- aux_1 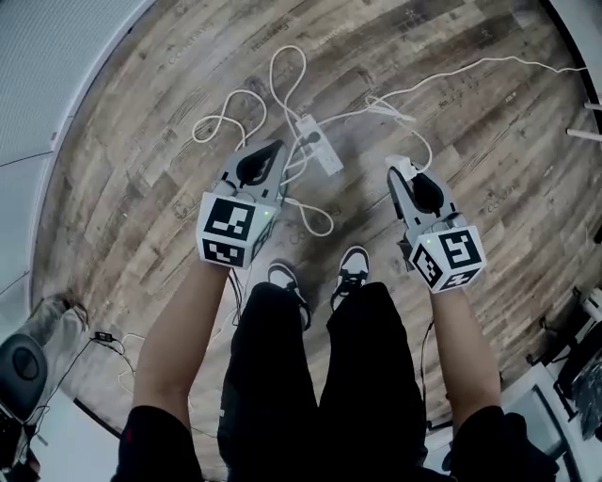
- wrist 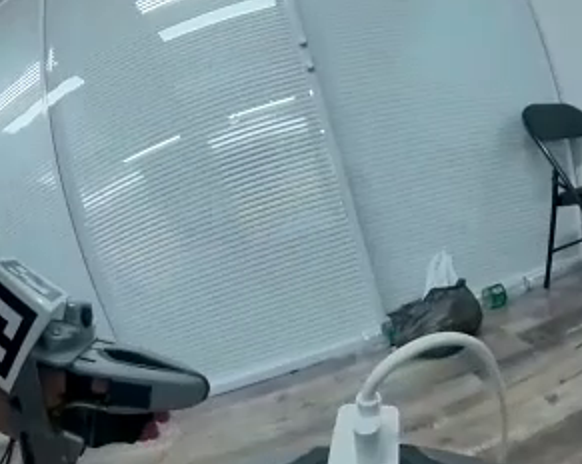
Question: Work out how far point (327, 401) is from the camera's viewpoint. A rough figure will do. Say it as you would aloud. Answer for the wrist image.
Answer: Eighty-five centimetres

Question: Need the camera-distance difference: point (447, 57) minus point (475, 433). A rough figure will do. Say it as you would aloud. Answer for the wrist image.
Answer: Sixty-three centimetres

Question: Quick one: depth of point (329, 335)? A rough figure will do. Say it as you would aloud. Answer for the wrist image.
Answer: One hundred sixteen centimetres

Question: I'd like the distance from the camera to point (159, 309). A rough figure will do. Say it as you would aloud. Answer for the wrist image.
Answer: One hundred twenty-two centimetres

